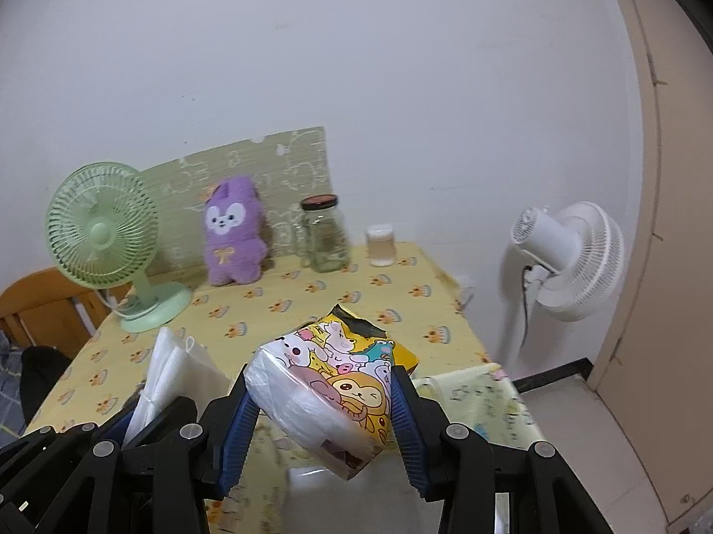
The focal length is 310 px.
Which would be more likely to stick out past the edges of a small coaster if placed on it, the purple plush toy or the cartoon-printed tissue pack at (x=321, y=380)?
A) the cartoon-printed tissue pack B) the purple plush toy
B)

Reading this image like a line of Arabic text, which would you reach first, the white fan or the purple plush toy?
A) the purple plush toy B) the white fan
B)

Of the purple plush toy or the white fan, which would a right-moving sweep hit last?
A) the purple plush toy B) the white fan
B)

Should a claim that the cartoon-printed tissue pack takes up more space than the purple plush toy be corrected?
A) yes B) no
A)

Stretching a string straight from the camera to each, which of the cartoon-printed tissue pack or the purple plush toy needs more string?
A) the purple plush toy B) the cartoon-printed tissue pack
A)

